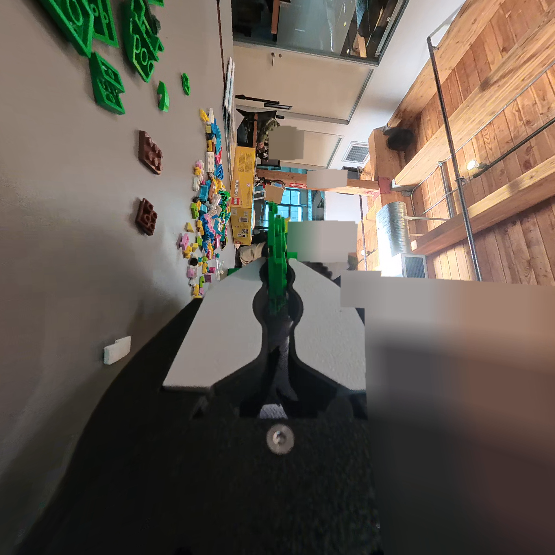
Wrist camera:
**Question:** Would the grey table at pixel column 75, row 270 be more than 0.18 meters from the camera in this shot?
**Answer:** no

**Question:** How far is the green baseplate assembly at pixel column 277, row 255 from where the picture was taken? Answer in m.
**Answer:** 0.11 meters

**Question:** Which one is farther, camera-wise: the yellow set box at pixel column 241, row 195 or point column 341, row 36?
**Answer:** point column 341, row 36

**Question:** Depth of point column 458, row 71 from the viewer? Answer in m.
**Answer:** 3.20 meters

